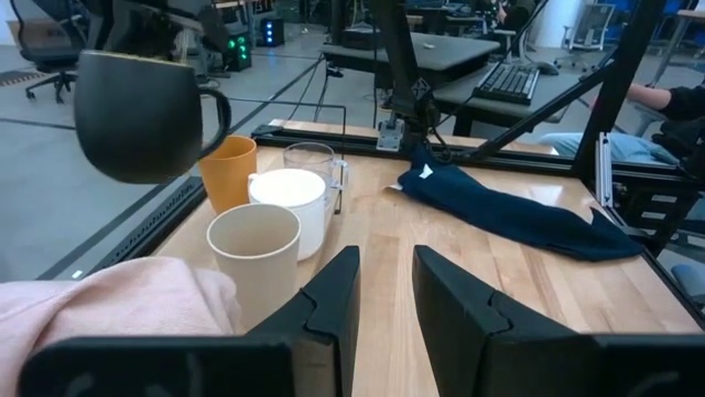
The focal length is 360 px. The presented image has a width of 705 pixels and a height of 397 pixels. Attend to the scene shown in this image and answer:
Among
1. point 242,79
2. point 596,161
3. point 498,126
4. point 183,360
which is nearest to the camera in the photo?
point 183,360

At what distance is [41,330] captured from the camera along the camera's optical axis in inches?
6.85

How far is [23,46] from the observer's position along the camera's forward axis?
3.443 m

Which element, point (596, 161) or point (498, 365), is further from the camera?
point (596, 161)

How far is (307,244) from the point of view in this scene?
1.390 feet

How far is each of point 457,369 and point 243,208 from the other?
30.4 cm

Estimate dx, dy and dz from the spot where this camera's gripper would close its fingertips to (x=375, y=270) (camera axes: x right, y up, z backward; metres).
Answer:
(0.018, -0.078, -0.393)

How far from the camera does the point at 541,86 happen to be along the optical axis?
1.128 metres

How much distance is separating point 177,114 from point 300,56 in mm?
5659

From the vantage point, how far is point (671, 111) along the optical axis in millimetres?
1475

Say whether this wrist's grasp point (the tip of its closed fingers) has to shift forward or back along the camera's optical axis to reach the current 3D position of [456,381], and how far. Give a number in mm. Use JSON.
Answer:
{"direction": "back", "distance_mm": 36}

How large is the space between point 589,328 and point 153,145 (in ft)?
1.699

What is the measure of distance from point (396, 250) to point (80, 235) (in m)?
2.038

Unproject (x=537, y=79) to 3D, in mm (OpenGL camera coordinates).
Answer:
(605, 405, -1177)

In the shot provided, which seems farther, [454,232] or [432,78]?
[432,78]

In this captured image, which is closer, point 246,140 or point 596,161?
point 246,140

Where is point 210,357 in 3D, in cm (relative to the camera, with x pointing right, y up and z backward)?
(-1.4, -1.6, -3.5)

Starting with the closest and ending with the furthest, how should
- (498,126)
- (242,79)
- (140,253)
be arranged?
(140,253)
(498,126)
(242,79)

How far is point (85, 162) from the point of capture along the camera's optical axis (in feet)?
8.515

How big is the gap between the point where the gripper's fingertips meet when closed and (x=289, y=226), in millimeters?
245

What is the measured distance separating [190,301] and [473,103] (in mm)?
981

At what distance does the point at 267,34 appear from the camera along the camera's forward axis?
569.3cm

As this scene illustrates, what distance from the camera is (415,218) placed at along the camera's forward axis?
2.017 feet

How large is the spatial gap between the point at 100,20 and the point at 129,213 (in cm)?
209.0

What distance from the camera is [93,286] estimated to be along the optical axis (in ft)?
0.615

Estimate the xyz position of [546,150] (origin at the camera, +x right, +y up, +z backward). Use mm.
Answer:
(472, 126, -872)

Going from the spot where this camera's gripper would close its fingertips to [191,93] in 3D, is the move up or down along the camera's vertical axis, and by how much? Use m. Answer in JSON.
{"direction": "up", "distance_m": 0.118}
